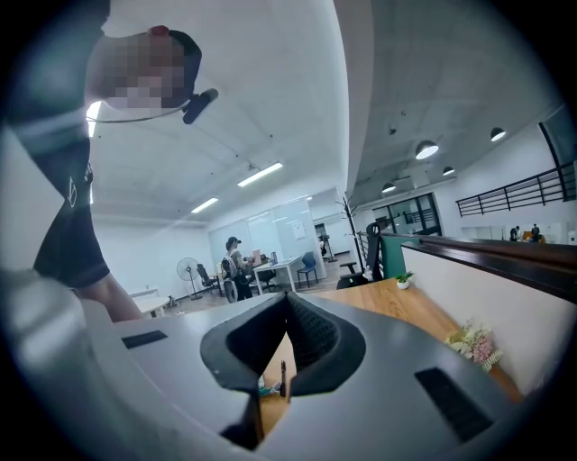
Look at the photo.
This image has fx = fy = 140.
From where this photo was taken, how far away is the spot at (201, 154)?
302.4 cm.
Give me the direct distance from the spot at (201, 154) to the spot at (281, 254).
369.6 cm.
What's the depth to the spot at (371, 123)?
250.3 cm.
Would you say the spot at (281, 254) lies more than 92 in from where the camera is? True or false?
True.
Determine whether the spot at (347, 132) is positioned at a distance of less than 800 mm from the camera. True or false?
False.
